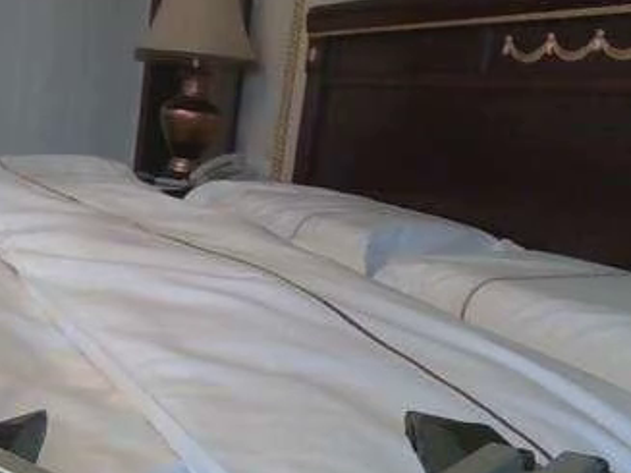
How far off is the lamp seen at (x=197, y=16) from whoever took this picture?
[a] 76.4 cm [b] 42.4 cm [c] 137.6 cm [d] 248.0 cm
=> d
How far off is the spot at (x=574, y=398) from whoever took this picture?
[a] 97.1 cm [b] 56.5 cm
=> b
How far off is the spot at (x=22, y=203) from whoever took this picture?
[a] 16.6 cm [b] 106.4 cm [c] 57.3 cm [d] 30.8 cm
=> b
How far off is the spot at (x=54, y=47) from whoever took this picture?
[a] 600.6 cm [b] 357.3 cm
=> b
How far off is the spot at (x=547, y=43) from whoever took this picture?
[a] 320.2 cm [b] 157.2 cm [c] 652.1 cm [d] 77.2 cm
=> b
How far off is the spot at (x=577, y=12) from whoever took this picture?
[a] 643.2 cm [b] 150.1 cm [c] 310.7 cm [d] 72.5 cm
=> b
